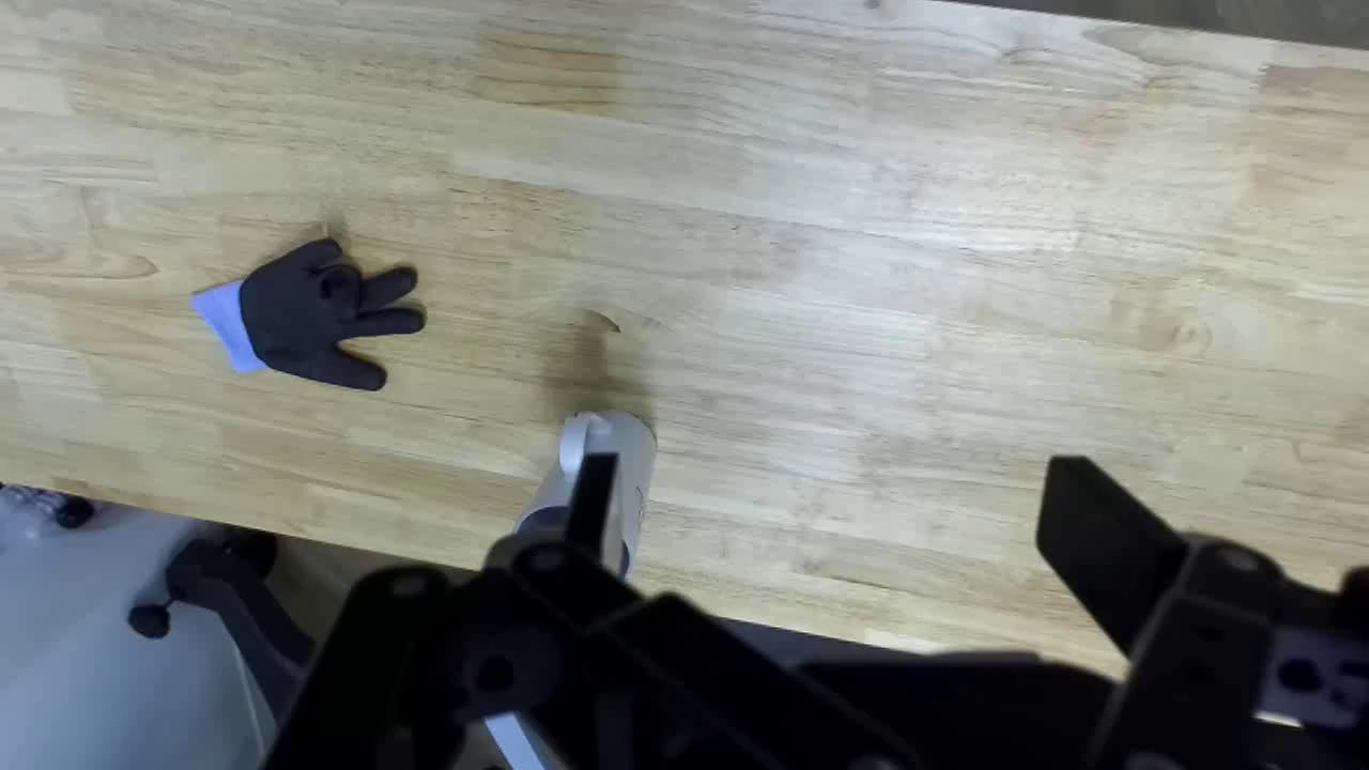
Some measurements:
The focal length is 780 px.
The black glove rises 2.1 centimetres from the table.
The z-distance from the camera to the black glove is 59.6 centimetres.
